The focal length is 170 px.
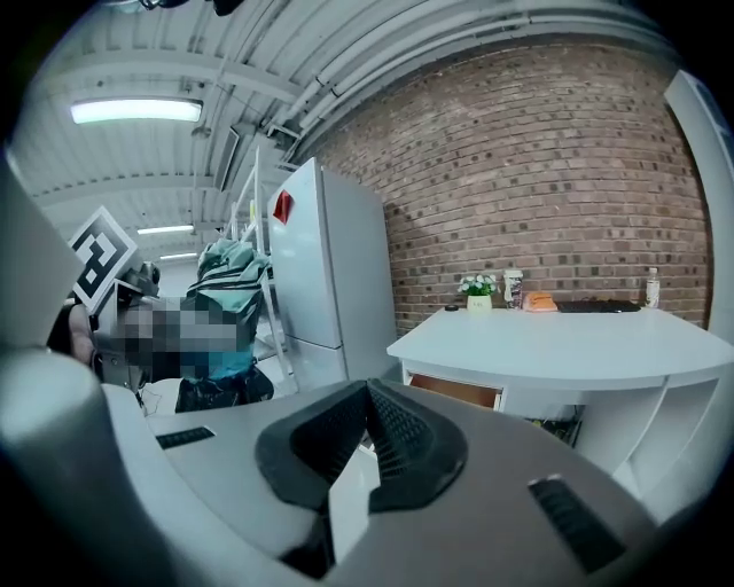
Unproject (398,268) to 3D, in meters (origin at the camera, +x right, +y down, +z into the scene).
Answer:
(0.200, -0.168, 1.114)

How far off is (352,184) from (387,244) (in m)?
0.41

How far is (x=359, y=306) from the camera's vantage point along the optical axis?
0.84 meters

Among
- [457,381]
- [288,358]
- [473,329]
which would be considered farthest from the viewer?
[288,358]

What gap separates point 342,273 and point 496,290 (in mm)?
735

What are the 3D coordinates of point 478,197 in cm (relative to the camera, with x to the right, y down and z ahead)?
(57.1, -49.9, 73.6)

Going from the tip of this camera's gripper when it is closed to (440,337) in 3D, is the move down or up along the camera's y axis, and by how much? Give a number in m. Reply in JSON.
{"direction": "down", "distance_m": 0.092}

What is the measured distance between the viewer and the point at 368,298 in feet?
2.95

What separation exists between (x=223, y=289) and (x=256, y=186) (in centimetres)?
116.9

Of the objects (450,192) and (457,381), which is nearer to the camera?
(457,381)

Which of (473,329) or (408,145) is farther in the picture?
(408,145)

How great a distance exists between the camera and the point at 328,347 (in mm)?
737

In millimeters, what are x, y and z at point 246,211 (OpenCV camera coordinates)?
(-1239, -845, 1453)

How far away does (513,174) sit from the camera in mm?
599

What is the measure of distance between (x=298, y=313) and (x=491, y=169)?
1.24 m

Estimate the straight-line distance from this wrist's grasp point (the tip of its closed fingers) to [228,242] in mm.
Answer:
175

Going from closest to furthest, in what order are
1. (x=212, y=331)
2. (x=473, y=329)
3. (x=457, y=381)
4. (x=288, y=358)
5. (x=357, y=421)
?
(x=357, y=421) < (x=212, y=331) < (x=457, y=381) < (x=473, y=329) < (x=288, y=358)

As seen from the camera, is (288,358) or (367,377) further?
(288,358)

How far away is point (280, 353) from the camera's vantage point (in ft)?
3.37

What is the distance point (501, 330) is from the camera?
50.4 centimetres

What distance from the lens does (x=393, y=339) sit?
110.4 centimetres

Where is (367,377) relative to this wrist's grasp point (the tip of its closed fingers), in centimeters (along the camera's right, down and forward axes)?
(0.5, 39.3, 76.8)

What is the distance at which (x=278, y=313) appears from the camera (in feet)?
3.58

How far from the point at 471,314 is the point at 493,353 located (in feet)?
1.28

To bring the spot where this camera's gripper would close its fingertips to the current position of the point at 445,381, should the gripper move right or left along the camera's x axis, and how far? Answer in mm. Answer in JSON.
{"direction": "right", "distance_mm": 244}

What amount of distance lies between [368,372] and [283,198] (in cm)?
98.2

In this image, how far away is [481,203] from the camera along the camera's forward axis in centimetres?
73.6
